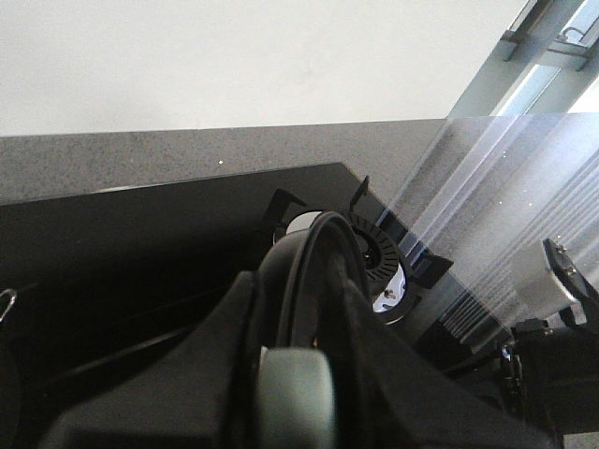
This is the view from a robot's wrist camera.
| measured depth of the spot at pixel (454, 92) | 102.6 centimetres |
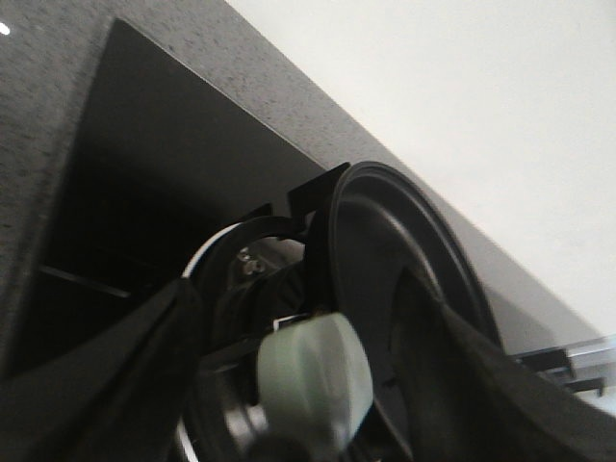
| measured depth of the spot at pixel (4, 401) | 6.4 centimetres |
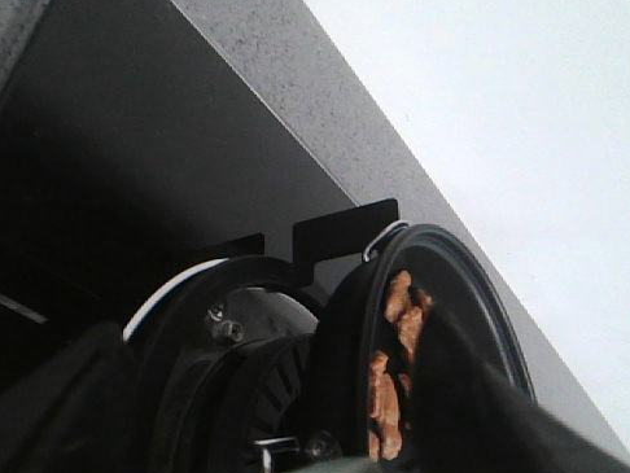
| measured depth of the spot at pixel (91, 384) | 9.2 centimetres |
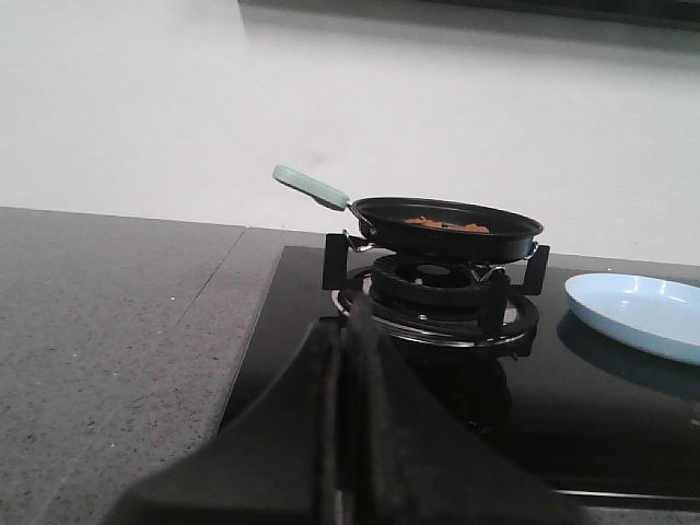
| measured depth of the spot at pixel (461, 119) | 71.3 centimetres |
